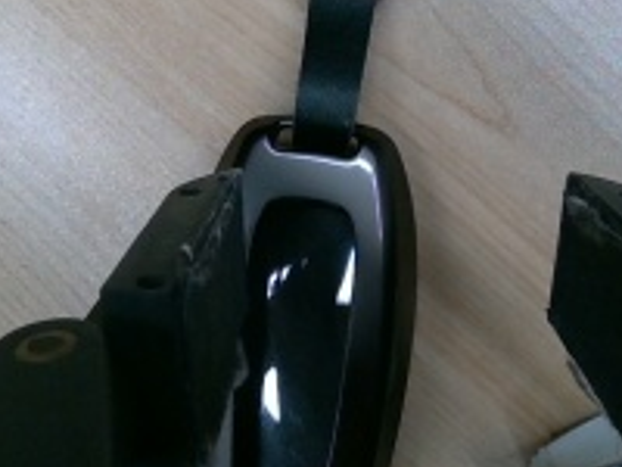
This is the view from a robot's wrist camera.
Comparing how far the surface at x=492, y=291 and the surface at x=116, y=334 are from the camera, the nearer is the surface at x=116, y=334.
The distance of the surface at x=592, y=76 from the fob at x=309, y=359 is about 0.075 metres.
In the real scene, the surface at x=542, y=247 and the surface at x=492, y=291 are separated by 0.013 metres, point to point.
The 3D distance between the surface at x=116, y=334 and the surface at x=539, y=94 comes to 0.092 metres.
